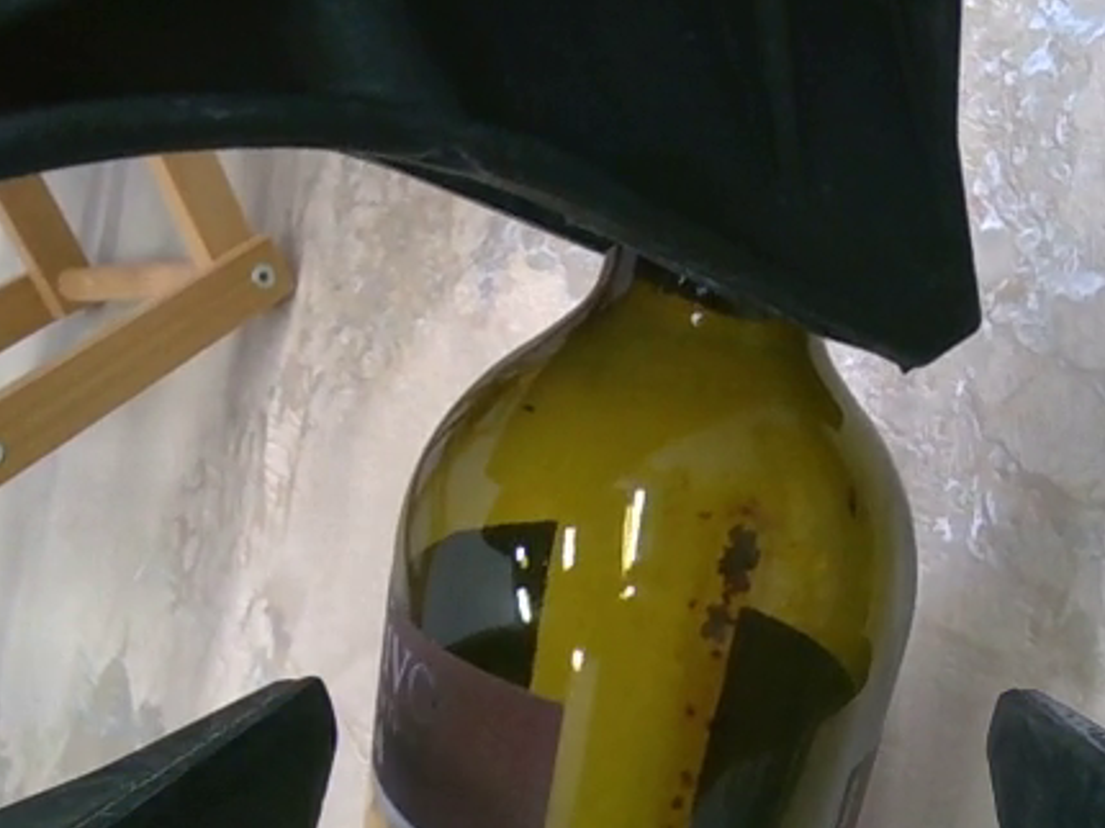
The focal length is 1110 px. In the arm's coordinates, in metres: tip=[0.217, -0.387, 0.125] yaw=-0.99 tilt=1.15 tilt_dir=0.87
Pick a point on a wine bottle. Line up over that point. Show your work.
Wine bottle: at (656, 564)
Going straight down, the gripper lands at: (658, 712)
Gap right in the image ≈ 0.013 m
Gap up in the image ≈ 0.015 m
Image right, in the arm's axes = (cos(yaw), sin(yaw)) = (cos(-0.99), sin(-0.99)) = (0.549, -0.836)
Image up, in the arm's axes = (-sin(yaw), cos(yaw)) = (0.836, 0.549)
Move = gap right × image right + gap up × image up = 0.013 × (0.549, -0.836) + 0.015 × (0.836, 0.549) = (0.020, -0.003) m
Goal = tip + move = (0.217, -0.387) + (0.020, -0.003) = (0.237, -0.390) m
Length of the move = √(0.020² + (-0.003)²) = 0.02022 m
Lined up before moving (within 0.02 m)? 0.02022 ≥ 0.02, so no
